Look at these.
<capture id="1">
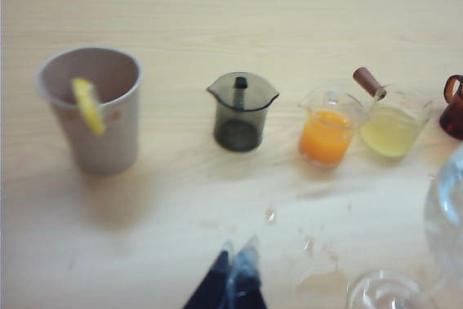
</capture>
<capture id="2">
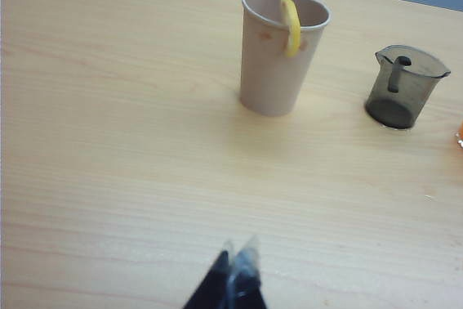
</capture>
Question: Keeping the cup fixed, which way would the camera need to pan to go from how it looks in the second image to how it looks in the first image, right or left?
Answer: right

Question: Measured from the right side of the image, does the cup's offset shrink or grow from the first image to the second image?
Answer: shrink

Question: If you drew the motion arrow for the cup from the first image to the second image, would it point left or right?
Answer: right

